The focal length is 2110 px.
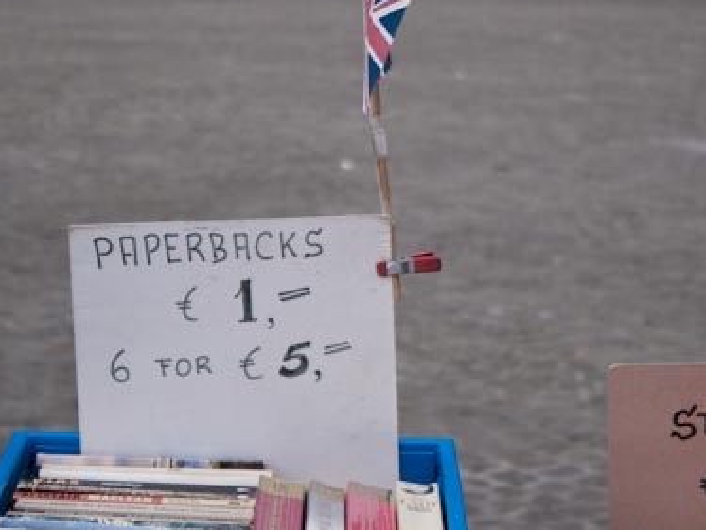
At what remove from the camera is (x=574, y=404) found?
5702 mm

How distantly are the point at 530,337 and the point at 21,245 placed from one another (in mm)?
2049

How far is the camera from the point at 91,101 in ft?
34.4

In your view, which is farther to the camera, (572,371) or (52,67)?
(52,67)

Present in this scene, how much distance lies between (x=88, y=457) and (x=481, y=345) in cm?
343

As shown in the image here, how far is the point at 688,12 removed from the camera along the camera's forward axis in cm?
1584

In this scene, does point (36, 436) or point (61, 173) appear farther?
point (61, 173)

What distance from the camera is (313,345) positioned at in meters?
2.88

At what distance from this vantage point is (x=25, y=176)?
338 inches

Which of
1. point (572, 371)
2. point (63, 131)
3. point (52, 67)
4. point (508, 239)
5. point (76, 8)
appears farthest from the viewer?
point (76, 8)

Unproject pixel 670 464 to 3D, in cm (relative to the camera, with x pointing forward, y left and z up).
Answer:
(264, -40, -25)

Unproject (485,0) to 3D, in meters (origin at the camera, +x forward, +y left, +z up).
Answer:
(16.86, -1.06, 2.12)

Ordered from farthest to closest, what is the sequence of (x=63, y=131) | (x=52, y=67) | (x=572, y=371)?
1. (x=52, y=67)
2. (x=63, y=131)
3. (x=572, y=371)

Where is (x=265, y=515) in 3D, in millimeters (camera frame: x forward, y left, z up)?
(2754, 113, -327)

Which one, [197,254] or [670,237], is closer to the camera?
[197,254]

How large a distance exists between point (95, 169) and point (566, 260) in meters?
2.38

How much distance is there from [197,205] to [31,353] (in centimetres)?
195

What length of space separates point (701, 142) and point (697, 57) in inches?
127

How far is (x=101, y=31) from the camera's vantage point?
544 inches

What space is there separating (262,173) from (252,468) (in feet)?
18.9

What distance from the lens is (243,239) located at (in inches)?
113

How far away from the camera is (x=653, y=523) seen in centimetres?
265

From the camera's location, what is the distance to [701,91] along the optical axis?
11.0m
